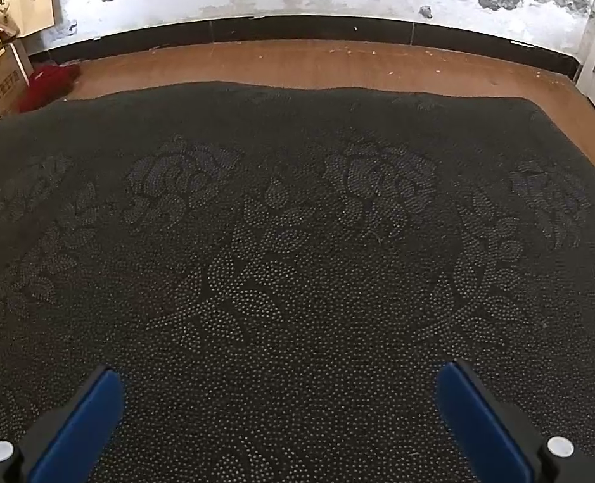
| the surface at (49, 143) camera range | 347 millimetres |
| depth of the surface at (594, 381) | 193 millimetres |
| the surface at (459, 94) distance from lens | 1173 millimetres |
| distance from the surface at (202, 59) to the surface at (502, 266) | 1372 millimetres |
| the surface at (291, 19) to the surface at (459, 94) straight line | 685 millimetres |
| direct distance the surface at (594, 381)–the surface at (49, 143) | 532 millimetres |
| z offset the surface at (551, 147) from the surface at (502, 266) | 84 millimetres |
